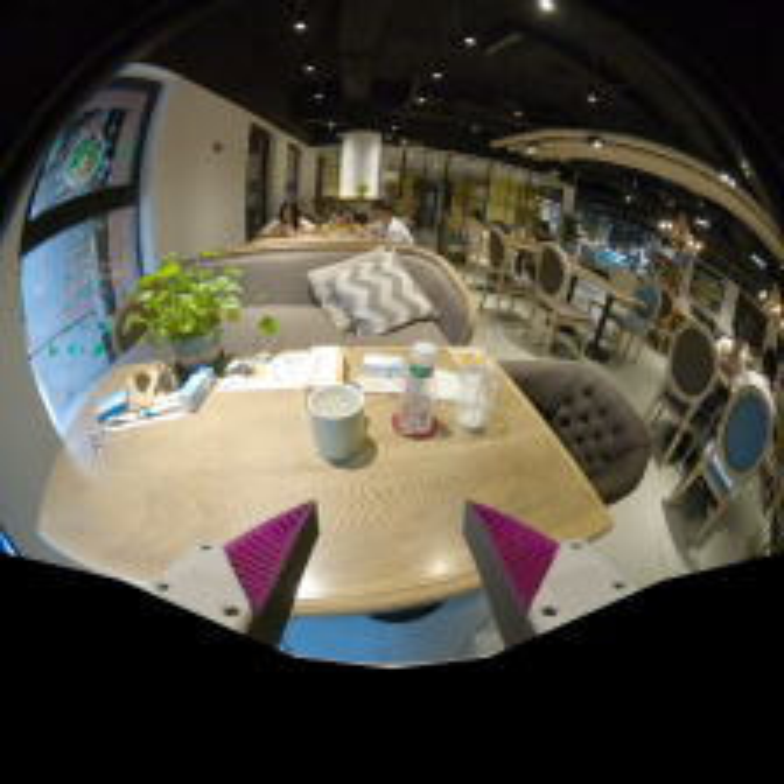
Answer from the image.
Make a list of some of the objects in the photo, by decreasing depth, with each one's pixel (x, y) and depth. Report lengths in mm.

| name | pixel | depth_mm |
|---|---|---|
| gray sofa | [274, 274] | 1454 |
| chevron pillow | [320, 281] | 1435 |
| chevron pillow | [383, 295] | 1355 |
| gray tufted armchair | [607, 439] | 755 |
| blue and white tissue pack | [383, 365] | 687 |
| blue and white tissue pack | [197, 386] | 548 |
| green potted plant | [183, 306] | 523 |
| white ceramic mug | [337, 411] | 502 |
| clear plastic bottle | [418, 400] | 501 |

